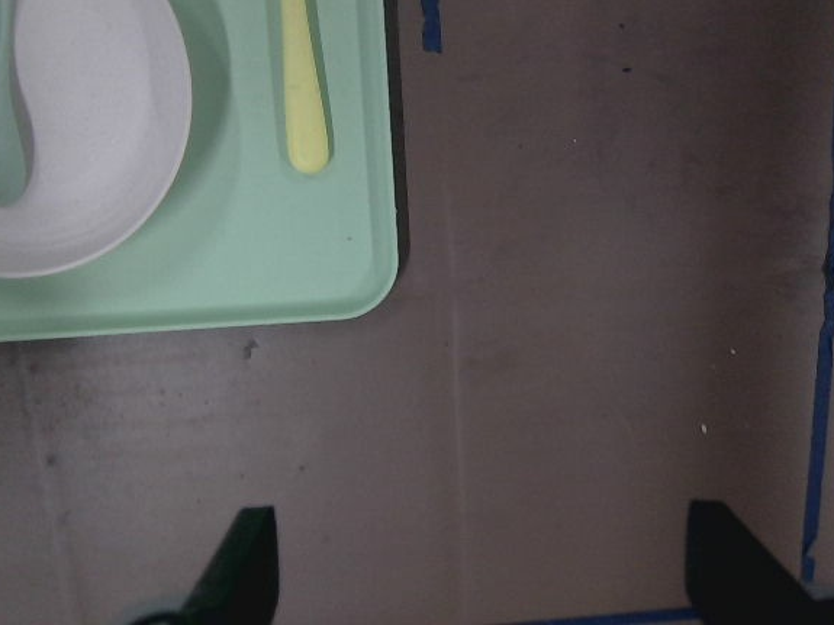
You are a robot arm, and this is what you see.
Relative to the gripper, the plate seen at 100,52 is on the left.
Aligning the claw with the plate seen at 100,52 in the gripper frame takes 0.186 m left and 0.154 m up.
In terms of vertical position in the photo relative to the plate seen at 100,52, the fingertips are further down.
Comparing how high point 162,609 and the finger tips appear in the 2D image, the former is lower.
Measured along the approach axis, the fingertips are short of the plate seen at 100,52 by 0.213 m.
